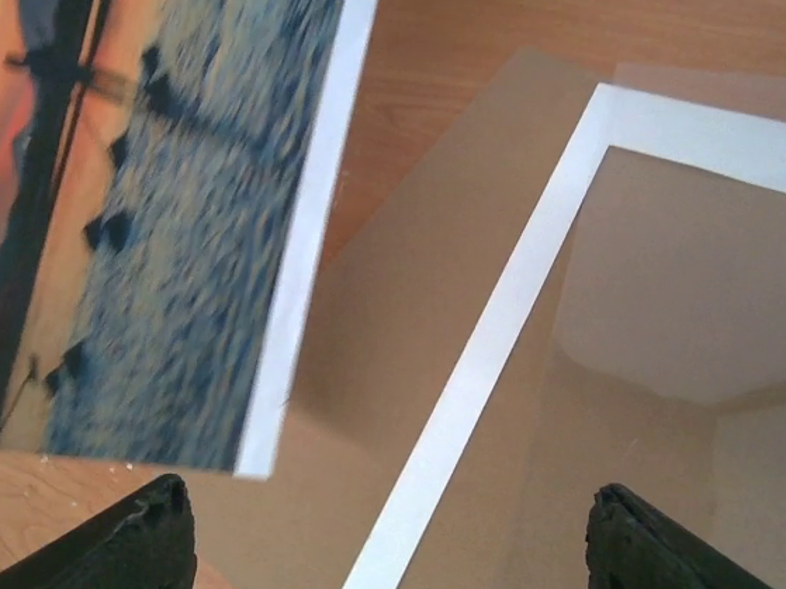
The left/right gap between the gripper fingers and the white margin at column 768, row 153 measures 23.2 centimetres to the right.
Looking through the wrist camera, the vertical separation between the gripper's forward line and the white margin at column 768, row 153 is 0.5 centimetres up.
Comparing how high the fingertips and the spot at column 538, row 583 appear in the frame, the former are higher.
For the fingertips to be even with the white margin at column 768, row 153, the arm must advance 27.7 centimetres.
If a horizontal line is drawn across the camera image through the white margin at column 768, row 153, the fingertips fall below it.
